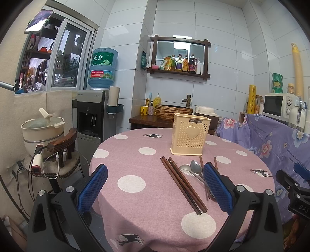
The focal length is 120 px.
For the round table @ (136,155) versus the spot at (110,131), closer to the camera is the round table @ (136,155).
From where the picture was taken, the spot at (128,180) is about 283 millimeters away.
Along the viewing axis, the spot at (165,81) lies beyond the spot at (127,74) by 329 millimeters.
